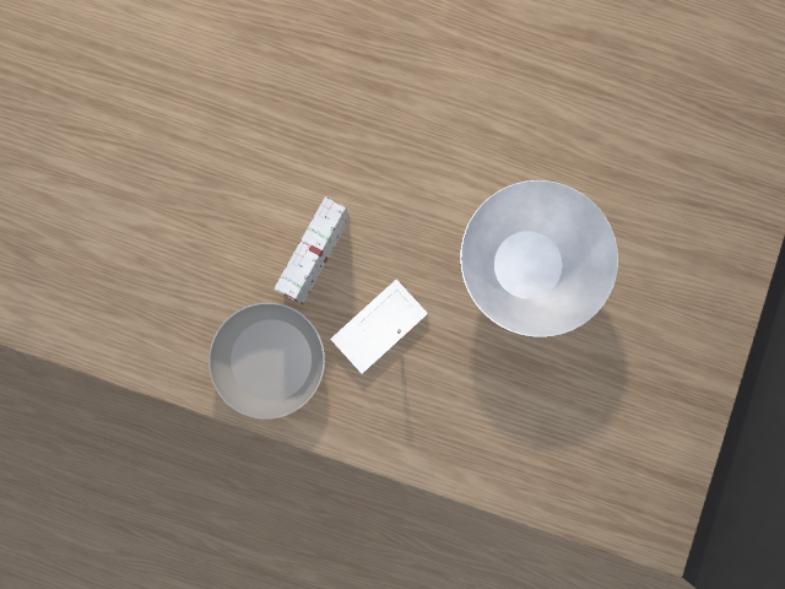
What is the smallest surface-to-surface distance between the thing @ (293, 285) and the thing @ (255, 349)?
10 mm.
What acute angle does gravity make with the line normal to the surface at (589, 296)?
58°.
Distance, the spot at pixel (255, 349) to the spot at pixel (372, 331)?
156 mm.
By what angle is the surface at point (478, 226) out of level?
59°.
